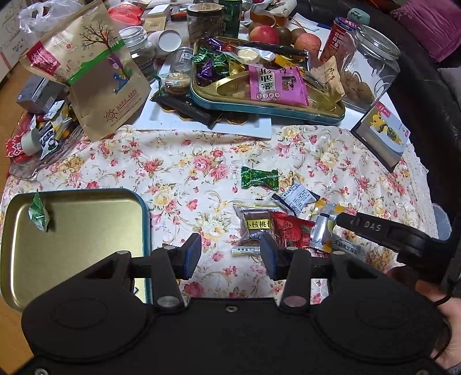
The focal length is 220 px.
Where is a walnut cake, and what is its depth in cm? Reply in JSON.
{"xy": [255, 228], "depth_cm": 26.1}
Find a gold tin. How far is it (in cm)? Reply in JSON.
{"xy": [86, 230], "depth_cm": 26.4}
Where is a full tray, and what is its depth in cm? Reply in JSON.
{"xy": [268, 111], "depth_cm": 33.5}
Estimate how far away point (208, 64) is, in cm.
30.8
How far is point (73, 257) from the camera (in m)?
0.245
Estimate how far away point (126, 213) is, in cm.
28.2
